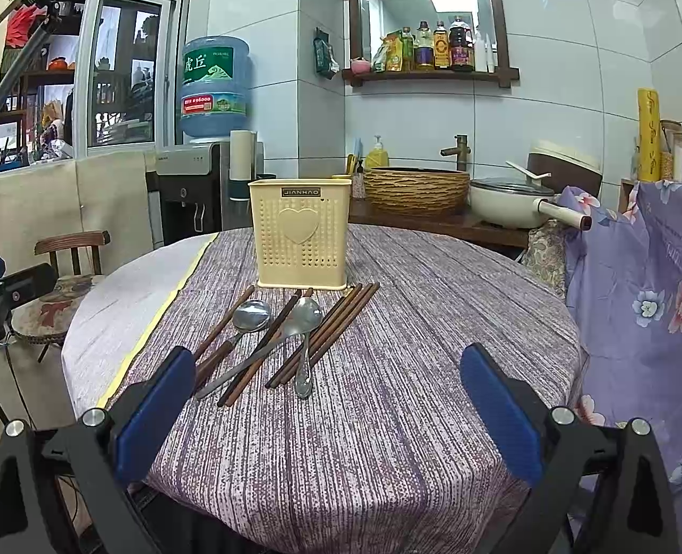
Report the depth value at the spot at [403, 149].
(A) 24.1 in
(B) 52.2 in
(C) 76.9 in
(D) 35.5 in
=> B
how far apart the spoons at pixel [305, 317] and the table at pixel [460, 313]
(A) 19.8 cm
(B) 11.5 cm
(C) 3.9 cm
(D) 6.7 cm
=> A
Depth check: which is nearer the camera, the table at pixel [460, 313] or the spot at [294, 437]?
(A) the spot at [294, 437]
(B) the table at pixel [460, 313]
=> A
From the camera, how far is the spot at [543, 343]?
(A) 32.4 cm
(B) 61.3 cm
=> A
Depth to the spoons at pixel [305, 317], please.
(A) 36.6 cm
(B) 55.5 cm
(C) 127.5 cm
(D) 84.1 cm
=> A
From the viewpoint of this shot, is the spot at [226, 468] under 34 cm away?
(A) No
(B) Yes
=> B
